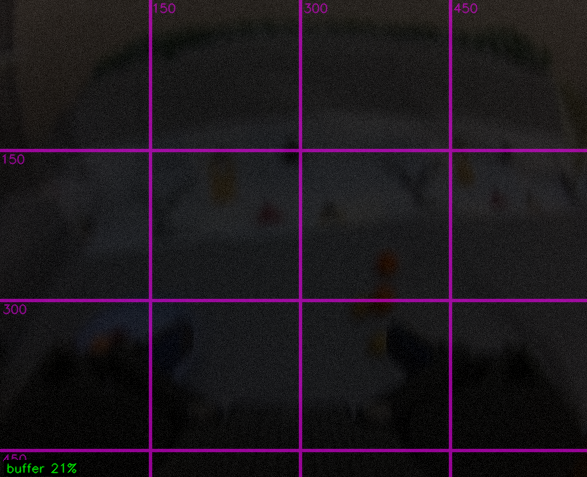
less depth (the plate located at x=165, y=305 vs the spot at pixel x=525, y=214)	the plate located at x=165, y=305
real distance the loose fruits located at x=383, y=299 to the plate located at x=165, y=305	31.2 centimetres
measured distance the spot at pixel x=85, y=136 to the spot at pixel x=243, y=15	55.3 centimetres
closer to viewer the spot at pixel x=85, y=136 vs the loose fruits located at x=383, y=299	the loose fruits located at x=383, y=299
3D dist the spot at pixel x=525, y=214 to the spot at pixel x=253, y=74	77.5 centimetres
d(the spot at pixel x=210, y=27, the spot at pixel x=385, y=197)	66.9 centimetres
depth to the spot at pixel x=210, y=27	66.0 centimetres
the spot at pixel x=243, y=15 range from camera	67.8 centimetres
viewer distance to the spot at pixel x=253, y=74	63.0 centimetres
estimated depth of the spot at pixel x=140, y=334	36.8 centimetres
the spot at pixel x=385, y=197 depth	67.2 centimetres
